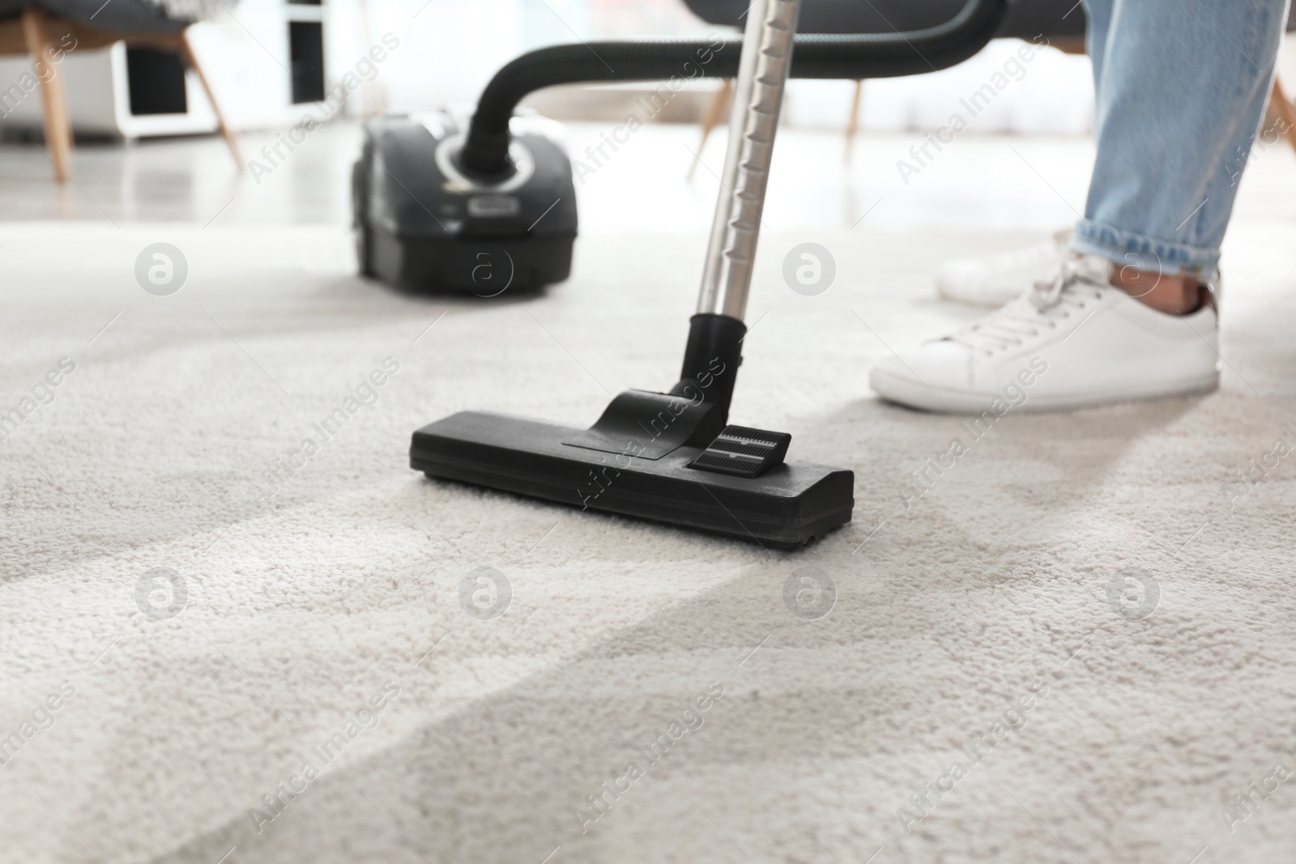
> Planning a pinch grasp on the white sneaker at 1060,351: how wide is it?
0.11 m.
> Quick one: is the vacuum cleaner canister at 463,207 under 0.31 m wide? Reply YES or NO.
YES.
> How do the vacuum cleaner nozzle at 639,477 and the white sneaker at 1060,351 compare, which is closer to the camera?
The vacuum cleaner nozzle.
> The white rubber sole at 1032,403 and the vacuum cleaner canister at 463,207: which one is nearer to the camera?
The white rubber sole.
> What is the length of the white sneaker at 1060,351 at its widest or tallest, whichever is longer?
0.28 m.
